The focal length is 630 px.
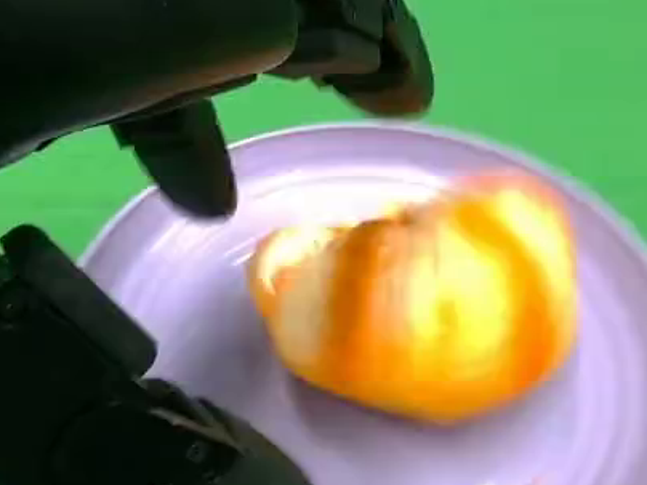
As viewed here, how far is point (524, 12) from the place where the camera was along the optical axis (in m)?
0.400

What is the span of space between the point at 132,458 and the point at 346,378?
0.088 metres

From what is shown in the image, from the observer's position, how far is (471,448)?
0.191m

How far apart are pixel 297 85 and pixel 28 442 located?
0.280 meters

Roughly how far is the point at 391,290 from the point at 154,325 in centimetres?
9.6

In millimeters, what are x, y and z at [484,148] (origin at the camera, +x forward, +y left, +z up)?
(263, -67, 40)

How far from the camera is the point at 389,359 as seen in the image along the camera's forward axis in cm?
16.5

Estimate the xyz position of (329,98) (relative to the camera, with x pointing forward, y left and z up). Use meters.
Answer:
(0.330, -0.003, 0.076)

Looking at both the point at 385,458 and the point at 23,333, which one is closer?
the point at 23,333

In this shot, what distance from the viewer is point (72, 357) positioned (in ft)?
0.271

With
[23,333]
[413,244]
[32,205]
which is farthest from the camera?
[32,205]

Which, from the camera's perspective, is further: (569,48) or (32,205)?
(569,48)

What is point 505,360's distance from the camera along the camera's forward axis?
16.9 cm

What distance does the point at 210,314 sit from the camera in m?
0.226

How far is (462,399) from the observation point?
16.9 cm

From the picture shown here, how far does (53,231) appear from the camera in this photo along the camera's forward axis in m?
0.260

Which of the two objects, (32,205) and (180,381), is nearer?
(180,381)

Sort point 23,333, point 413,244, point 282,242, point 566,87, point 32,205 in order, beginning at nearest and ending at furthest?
point 23,333
point 413,244
point 282,242
point 32,205
point 566,87

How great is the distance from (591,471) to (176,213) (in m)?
0.172

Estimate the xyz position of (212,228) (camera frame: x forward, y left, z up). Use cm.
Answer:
(25.5, 4.5, 0.6)

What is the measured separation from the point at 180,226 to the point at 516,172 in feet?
0.451

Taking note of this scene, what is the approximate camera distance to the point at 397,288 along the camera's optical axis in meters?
0.167

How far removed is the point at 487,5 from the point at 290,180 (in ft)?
0.730
